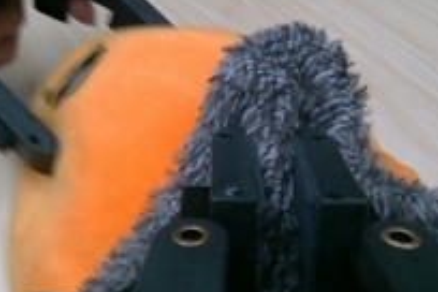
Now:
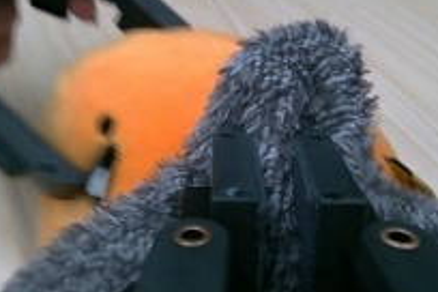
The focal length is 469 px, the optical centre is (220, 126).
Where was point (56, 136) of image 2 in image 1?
moved
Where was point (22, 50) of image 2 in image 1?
[31, 40]
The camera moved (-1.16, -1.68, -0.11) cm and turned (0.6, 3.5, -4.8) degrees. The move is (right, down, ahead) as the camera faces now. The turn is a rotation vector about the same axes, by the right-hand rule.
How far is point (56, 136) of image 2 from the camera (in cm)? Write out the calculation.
Same point in image 1: it moved, so can't triangulate
Estimated depth ≈ 15.0 cm
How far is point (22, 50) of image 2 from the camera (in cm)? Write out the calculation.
Same point in image 1: (31, 40)
Lens distortion: small
Without the rotation = (31, 40) rotated by (-0.6, -3.5, 4.8) degrees = (5, 26)
Parallax in y = 26 - 50 = -24 px
Pixels from centre = 26 - 126 = -100 px
Depth = (focal length · move down - pixels from centre · move ahead) / parallax = (469 · (-1.68) - (-100) · (-0.11)) / (-24) = (-787.92 - 11) / (-24) = -798.92 / (-24) = 33.3 cm
